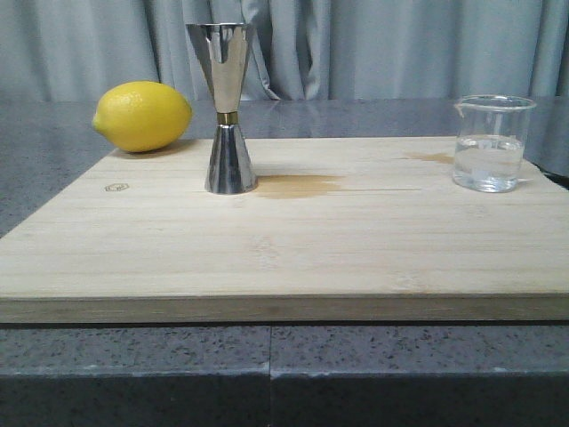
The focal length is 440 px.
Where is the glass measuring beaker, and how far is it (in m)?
(488, 153), 0.300 m
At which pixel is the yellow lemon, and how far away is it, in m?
(136, 116), 0.377 m
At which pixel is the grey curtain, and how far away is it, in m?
(295, 50), 0.739 m
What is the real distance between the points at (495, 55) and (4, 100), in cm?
85.0
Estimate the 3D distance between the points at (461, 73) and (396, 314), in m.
0.692
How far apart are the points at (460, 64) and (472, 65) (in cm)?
2.1
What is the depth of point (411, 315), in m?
0.206
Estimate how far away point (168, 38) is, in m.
0.724
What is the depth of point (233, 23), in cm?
69.4
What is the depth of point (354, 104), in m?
0.795
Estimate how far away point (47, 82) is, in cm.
76.4
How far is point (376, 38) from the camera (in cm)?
76.2
